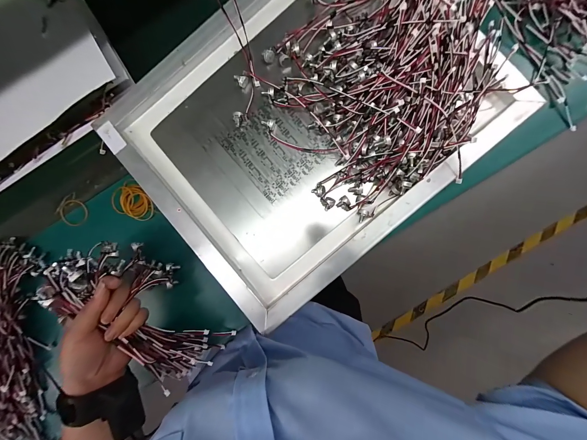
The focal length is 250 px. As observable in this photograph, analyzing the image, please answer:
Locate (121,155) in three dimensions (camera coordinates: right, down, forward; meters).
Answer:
(-0.259, -0.098, 0.382)

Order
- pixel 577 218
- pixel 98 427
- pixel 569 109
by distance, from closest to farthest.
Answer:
1. pixel 98 427
2. pixel 569 109
3. pixel 577 218

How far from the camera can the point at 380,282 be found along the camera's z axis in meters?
1.236

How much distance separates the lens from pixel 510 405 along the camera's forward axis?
285 mm

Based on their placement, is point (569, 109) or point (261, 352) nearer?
point (261, 352)

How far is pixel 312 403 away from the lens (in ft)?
0.732

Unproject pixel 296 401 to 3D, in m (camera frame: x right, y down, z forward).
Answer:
(0.003, 0.161, 0.224)

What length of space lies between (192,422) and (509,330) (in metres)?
1.143

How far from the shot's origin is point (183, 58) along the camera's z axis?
38.0 centimetres

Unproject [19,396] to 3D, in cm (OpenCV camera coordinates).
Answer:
(-41.0, 26.3, 37.8)

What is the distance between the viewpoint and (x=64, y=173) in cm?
41.5

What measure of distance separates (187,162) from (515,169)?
124.5 cm

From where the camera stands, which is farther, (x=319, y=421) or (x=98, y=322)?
(x=98, y=322)

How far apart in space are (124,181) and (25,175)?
192mm

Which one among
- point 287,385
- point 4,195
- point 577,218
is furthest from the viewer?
point 577,218

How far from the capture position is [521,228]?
3.428 feet

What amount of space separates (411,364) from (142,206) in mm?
1133

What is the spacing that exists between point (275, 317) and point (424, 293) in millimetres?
1059

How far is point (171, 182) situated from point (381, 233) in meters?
0.328

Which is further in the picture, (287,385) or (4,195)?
(4,195)

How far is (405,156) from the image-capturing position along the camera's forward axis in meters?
0.345

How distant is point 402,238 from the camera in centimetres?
121.1

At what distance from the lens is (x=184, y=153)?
1.324 feet
